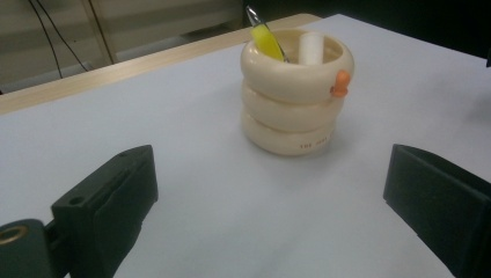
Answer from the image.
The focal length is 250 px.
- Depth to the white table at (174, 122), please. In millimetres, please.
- 296 mm.
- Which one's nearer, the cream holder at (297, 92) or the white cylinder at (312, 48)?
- The cream holder.
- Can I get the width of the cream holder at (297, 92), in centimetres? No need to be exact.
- 9 cm.
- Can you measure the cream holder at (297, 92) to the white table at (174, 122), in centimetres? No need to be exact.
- 16 cm.
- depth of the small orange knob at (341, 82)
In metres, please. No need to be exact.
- 0.20 m.
